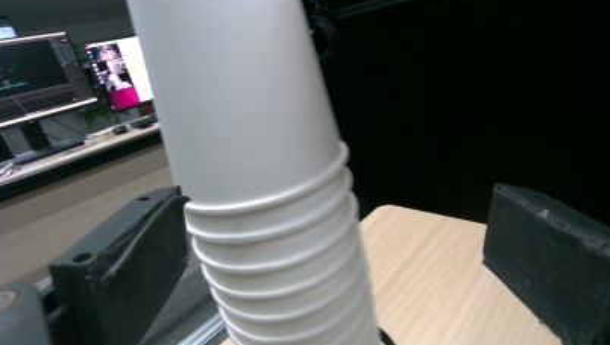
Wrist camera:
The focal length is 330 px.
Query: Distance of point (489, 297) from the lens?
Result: 0.384 meters
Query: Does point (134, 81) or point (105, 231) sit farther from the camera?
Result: point (134, 81)
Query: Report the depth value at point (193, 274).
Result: 1.636 meters
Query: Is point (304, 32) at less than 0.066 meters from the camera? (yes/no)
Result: no
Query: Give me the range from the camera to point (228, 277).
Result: 0.147 meters
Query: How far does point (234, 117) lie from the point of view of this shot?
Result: 0.121 meters
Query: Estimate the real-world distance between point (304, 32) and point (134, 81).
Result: 1.737 meters
